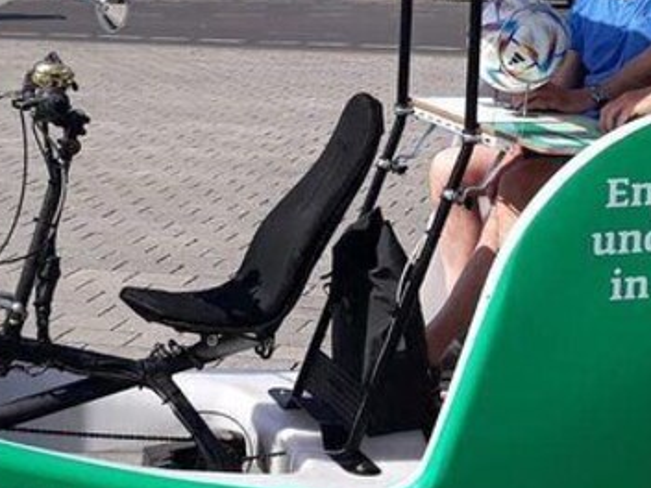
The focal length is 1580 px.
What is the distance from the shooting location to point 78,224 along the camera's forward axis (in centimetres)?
814

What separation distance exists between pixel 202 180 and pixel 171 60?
27.6ft

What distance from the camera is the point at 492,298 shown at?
3428mm

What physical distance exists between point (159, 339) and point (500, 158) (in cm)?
221

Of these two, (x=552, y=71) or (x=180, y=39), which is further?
(x=180, y=39)

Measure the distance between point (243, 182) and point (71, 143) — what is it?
19.5 feet

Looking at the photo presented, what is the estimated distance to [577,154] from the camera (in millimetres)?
3599

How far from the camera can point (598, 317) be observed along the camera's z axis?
11.5ft

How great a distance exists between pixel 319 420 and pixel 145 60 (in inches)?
554

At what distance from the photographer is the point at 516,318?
343 centimetres

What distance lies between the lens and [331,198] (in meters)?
3.72

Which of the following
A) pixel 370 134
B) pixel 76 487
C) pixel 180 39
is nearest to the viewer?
pixel 76 487

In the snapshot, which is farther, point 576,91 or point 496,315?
point 576,91

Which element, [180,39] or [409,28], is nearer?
[409,28]

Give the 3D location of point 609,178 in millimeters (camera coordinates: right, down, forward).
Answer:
(601, -141, 3428)

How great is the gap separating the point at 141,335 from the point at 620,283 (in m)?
2.84

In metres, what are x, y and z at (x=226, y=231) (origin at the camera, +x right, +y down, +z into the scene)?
(-0.49, -0.06, 7.92)

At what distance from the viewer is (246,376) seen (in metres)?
4.22

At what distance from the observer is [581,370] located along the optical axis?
352 cm

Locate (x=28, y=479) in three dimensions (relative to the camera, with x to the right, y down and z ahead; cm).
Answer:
(-60, 48, 318)

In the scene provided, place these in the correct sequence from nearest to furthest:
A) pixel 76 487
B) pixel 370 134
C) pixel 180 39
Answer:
pixel 76 487
pixel 370 134
pixel 180 39

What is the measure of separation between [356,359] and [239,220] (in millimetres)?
4436

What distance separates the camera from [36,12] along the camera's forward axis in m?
25.2
